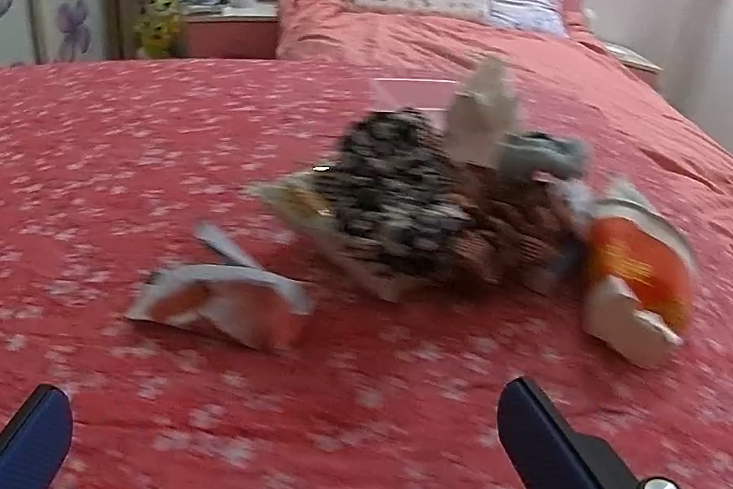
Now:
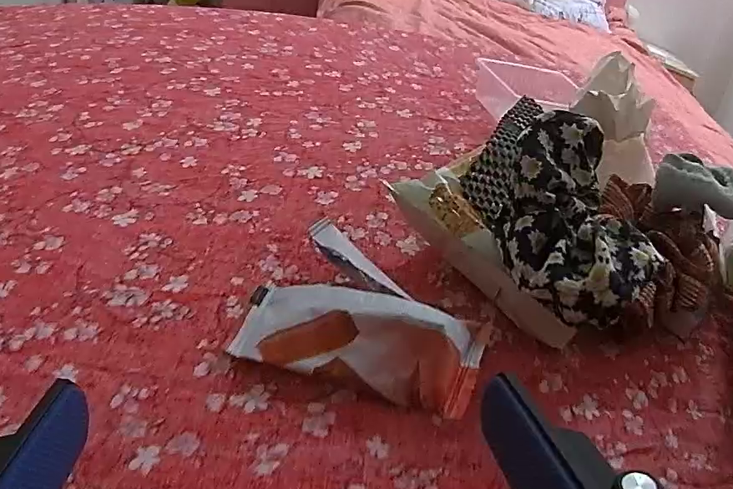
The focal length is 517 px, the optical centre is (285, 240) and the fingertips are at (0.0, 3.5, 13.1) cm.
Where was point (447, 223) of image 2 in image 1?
[297, 213]
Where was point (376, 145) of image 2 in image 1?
[273, 163]
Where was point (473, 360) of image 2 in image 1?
[303, 309]
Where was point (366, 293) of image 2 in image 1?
[220, 266]
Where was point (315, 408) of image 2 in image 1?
[189, 353]
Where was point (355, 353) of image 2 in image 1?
[212, 309]
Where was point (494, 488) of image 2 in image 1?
[329, 410]
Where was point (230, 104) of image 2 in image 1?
[155, 143]
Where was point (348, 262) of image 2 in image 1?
[215, 248]
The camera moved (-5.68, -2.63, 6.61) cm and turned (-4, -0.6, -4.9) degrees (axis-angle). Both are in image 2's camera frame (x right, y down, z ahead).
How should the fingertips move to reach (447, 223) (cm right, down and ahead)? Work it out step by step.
Match in image 1: (297, 213)
Lens distortion: small
With the camera's turn undone = (297, 213) rotated by (4, 0.6, 4.9) degrees = (306, 178)
Shift in x = 306 − 447 = -141 px
Pixels from centre = 306 − 285 = 21 px
Depth = (focal length × move right − pixels from centre × move ahead) / shift = (517 × (-5.68) − 21 × 6.61) / (-141) = (-2936.56 − 138.81) / (-141) = -3075.37 / (-141) = 21.8 cm
Right of the camera ≈ 7.1 cm
Down from the camera ≈ -0.8 cm
From the fingertips = (right, down, depth) − fingertips = (7.1, -0.8, 21.8) − (0.0, 3.5, 13.1) = (7.1, -4.3, 8.7) cm
Is that point where the fingertips would close? no
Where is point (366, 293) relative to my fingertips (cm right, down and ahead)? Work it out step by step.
Match in image 1: (220, 266)
Lens distortion: small
With the camera's turn undone = (220, 266) rotated by (4, 0.6, 4.9) degrees = (225, 225)
Shift in x = 225 − 366 = -141 px
Pixels from centre = 225 − 285 = -60 px
Depth = (focal length × move right − pixels from centre × move ahead) / shift = (517 × (-5.68) − (-60) × 6.61) / (-141) = (-2936.56 − (-396.6)) / (-141) = -2539.96 / (-141) = 18.0 cm
Right of the camera = (x − centre x) × depth / focal length = (366 − 285) × 18.0 / 517 = 2.8 cm
Down from the camera = (y − centre y) × depth / focal length = (293 − 240) × 18.0 / 517 = 1.8 cm
From the fingertips = (right, down, depth) − fingertips = (2.8, 1.8, 18.0) − (0.0, 3.5, 13.1) = (2.8, -1.7, 4.9) cm
Is that point where the fingertips would close? no
